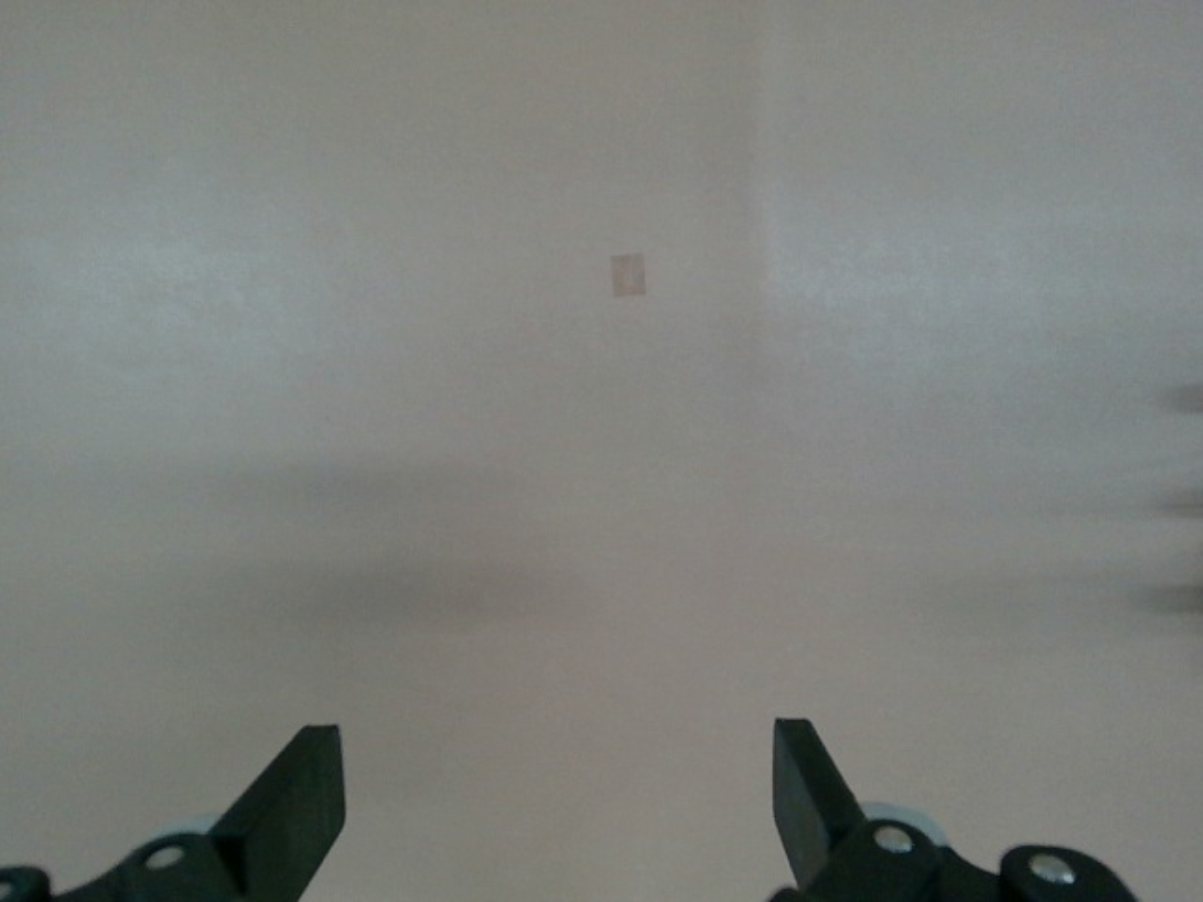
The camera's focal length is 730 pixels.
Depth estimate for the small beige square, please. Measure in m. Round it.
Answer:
0.53 m
